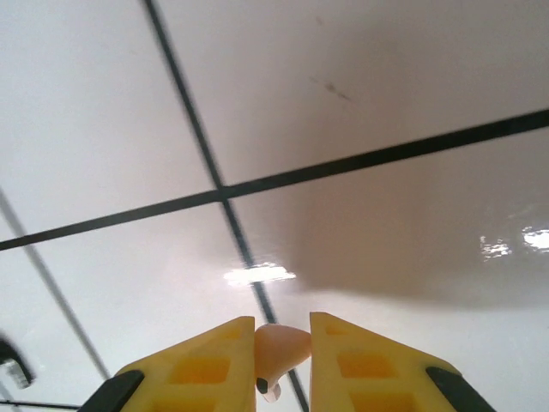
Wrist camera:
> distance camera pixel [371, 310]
Maybe 10.3 cm.
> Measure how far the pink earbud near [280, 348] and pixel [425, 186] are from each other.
It's about 5.8 cm.
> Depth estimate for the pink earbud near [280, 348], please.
The camera is 9.4 cm from the pink earbud near [280, 348].
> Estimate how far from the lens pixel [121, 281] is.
I'd say 13.3 cm.
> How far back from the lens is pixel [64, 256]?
Depth: 13.8 cm.
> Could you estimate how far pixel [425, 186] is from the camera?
Close to 8.4 cm.
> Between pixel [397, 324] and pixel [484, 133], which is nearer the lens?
Looks like pixel [484, 133].
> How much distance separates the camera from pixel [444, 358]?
Maybe 10.2 cm.
